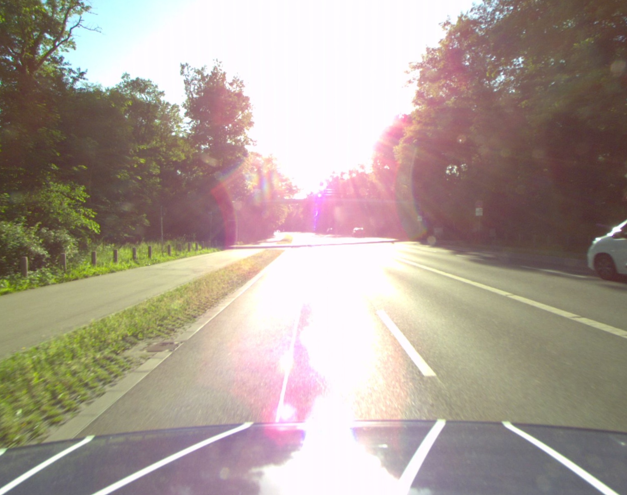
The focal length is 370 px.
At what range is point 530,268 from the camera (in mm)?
13320

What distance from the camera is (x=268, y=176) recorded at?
233ft

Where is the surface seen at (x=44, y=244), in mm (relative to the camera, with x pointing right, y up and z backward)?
(-9245, 123, -12887)

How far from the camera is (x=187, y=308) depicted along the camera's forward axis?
8.17 metres

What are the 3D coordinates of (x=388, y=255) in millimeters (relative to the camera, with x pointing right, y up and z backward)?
(4226, -455, -21157)

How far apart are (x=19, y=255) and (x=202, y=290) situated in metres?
5.79

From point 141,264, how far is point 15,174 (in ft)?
20.5

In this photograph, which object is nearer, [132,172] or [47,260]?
[47,260]

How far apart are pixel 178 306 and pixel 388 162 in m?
60.3

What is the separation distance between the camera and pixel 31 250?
1161cm

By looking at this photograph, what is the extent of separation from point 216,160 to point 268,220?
90.1 ft

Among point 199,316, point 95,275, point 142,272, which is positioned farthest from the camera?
point 142,272

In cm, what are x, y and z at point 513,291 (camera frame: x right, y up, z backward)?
(486, -105, -913)

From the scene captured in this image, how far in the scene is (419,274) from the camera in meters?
12.8

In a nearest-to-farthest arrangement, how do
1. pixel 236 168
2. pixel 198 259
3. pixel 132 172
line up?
pixel 198 259, pixel 132 172, pixel 236 168

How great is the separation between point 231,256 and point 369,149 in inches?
1836

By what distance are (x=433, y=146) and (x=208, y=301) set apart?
29234mm

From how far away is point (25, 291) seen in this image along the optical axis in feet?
34.3

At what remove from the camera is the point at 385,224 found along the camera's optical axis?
75.5 meters

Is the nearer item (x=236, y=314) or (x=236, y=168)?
(x=236, y=314)

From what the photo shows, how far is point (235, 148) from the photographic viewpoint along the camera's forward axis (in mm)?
43770

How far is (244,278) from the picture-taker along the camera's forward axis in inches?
517

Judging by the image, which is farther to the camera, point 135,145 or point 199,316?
point 135,145
